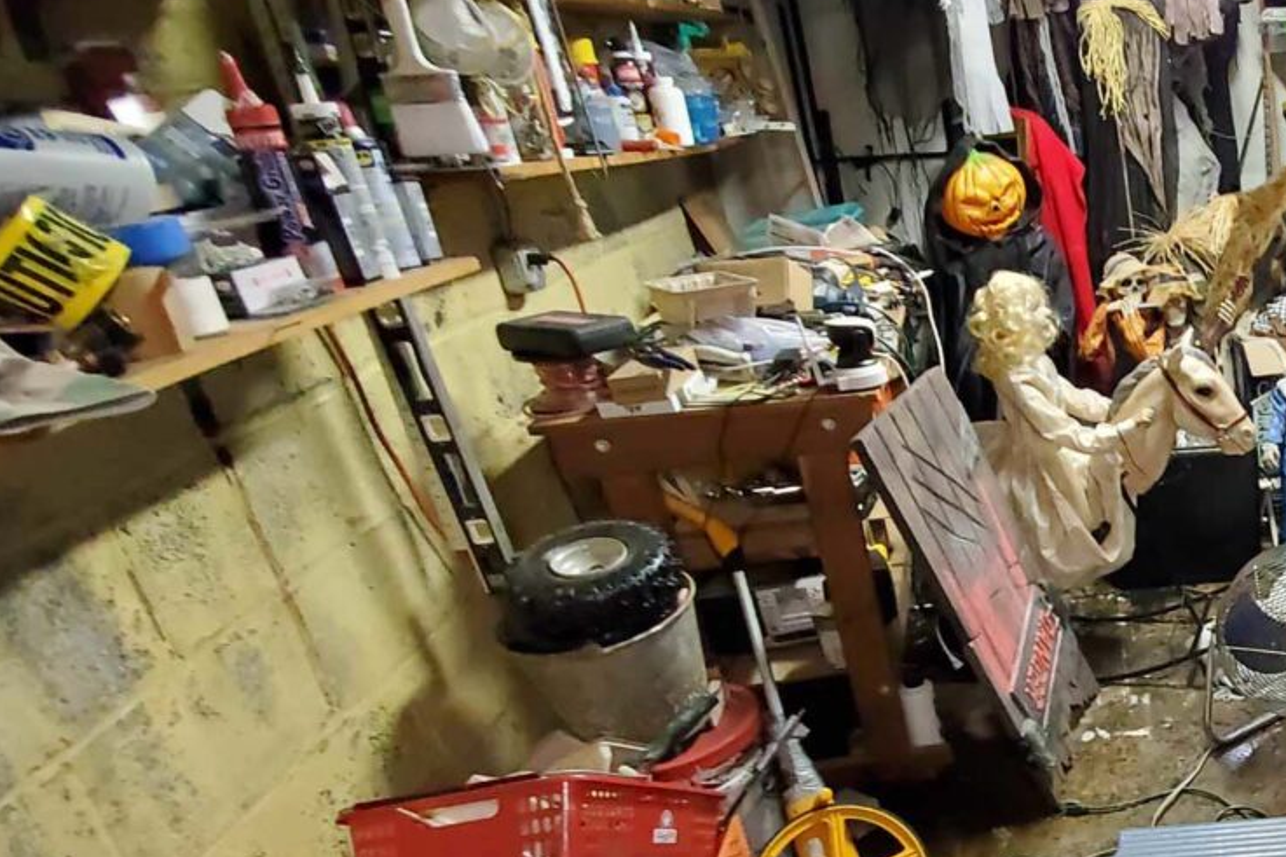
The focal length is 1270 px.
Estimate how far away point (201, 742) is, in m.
1.499
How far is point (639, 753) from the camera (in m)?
1.815
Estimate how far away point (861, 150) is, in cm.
357.3
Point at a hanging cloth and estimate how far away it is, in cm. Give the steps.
Location: (1065, 212)
Opposite edges: (1039, 116), (1096, 384)
Size in pixels = sqrt((1096 - 1039)**2 + (384 - 116)**2) = 274 px
Actual size ~ 67.6 cm
Distance from the camera = focal length * actual size / size in pixels = 1270 * 67.6 / 274 = 313.3 cm
